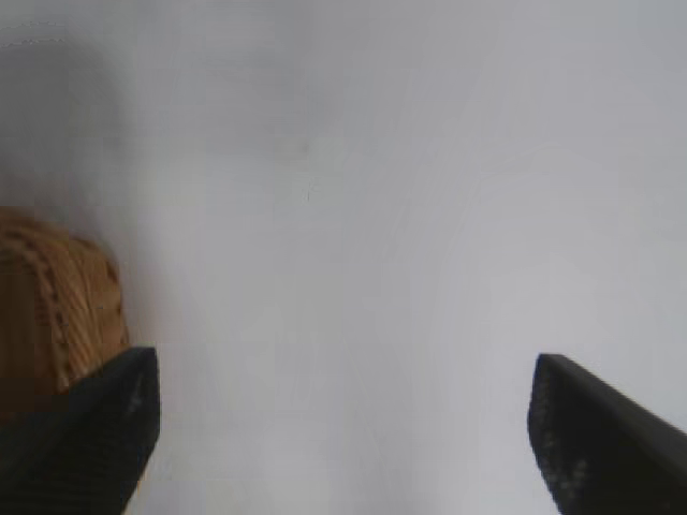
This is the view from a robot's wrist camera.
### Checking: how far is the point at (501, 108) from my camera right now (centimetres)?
31.7 cm

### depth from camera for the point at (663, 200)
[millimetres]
326 mm

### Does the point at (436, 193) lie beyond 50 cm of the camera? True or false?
false

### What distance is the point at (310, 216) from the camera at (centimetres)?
30.1 cm

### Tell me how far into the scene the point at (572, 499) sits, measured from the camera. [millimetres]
105 mm

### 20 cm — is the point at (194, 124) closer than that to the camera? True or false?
false

